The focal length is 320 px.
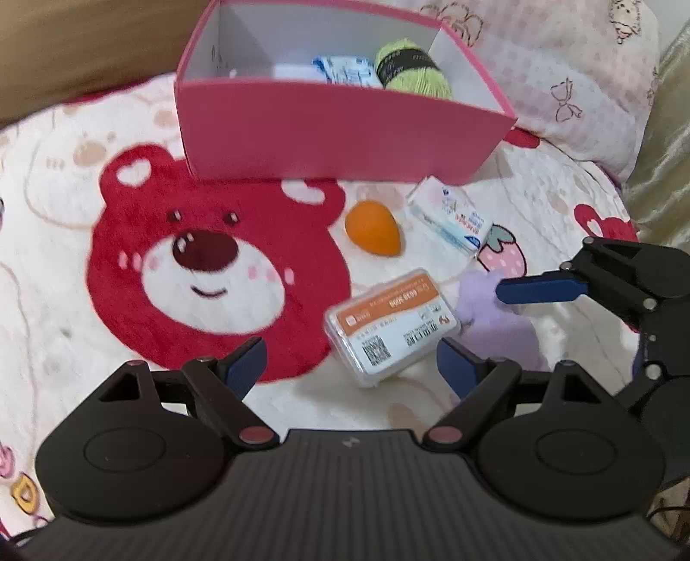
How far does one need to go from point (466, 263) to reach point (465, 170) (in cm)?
9.8

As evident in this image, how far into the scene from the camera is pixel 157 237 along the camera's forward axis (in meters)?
0.227

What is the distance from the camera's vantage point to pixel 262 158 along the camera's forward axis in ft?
0.816

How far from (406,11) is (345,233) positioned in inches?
11.54

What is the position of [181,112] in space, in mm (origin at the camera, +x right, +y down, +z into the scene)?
(-116, -107, 184)

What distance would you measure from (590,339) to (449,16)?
433 mm

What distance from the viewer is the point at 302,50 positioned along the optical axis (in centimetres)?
33.6

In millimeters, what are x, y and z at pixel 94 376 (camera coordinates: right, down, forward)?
(-183, 79, 167)

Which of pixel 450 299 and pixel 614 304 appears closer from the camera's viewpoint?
pixel 614 304

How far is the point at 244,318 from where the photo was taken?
0.219 metres

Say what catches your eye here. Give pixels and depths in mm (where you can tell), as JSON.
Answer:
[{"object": "pink box", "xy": [337, 130], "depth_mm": 233}, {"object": "bear-print blanket", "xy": [65, 242]}, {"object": "white tissue packet", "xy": [451, 218], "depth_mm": 283}, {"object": "small case", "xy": [390, 326], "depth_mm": 212}, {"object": "blue-and-white packet", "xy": [345, 71], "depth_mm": 327}, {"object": "orange egg-shaped sponge", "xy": [373, 229], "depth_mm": 251}]

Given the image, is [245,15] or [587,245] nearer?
[587,245]

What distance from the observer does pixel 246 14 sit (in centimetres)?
27.1

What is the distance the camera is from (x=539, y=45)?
32.5 centimetres

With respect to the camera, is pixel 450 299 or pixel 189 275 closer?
pixel 189 275

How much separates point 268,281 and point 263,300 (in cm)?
1.6

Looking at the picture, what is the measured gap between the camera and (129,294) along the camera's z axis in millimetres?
200

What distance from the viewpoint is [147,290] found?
206mm
